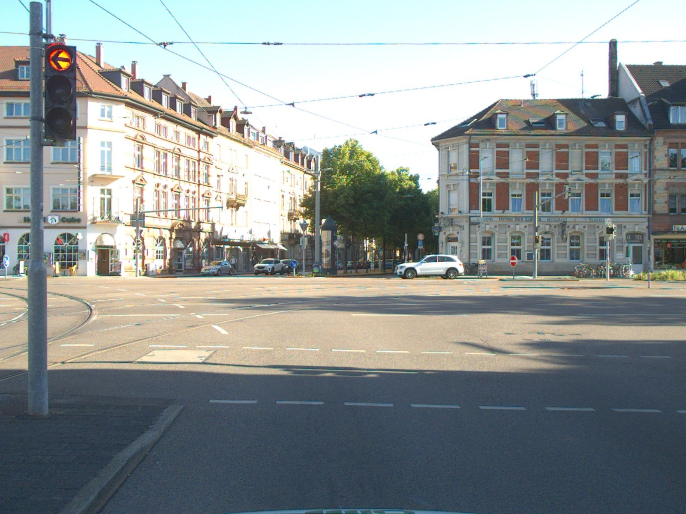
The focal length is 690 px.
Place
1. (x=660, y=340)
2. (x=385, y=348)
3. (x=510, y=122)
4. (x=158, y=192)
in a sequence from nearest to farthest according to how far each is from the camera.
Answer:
(x=385, y=348) < (x=660, y=340) < (x=510, y=122) < (x=158, y=192)

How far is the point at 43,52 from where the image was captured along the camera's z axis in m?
6.11

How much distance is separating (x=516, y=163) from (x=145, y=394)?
54.7m

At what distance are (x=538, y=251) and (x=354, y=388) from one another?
174 ft

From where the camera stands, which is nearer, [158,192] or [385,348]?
[385,348]

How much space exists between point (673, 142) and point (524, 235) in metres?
14.7

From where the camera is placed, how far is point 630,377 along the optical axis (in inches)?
356

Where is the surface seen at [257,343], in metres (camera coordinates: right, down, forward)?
(-1.37, 1.33, 11.11)

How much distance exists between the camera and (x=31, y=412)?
6005 millimetres

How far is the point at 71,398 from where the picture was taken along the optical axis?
6900mm

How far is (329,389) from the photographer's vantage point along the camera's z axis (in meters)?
7.69

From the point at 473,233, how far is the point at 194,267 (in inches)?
1188

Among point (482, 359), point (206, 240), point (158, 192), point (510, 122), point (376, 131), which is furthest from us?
point (206, 240)

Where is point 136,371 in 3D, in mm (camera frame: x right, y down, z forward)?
(-2504, 1323, 8333)

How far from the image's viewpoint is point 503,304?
20624mm

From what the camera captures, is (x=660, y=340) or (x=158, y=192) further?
(x=158, y=192)

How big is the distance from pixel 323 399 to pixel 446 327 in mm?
7548

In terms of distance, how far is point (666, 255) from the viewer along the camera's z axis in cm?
6416

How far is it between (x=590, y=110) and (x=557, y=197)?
9130 mm

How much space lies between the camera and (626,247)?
58.7 m

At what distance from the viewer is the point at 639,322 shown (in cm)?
1574

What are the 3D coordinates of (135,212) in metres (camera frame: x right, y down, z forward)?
(-17.38, -3.53, 57.42)

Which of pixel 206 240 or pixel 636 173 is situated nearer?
pixel 636 173
